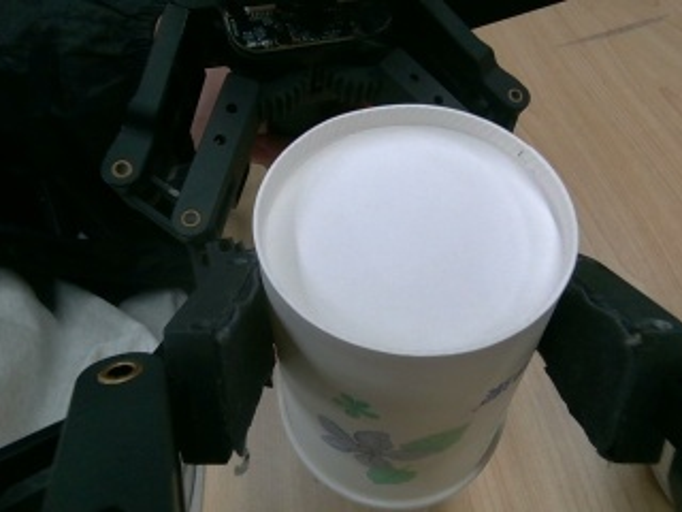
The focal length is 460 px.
Prompt: Tell me the distance from the viewpoint to the spot at column 576, row 306.
A. 114 mm
B. 80 mm
Response: B.

Prompt: Tell me the distance from the viewpoint to the spot at column 367, row 199.
A. 26 mm
B. 154 mm
C. 85 mm
D. 47 mm
Response: C.

Prompt: Tell me the distance from the viewpoint to the spot at column 201, row 365.
A. 36 mm
B. 70 mm
Response: B.

Prompt: Tell me the distance from the viewpoint to the spot at column 56, row 336.
A. 132 mm
B. 285 mm
Response: B.

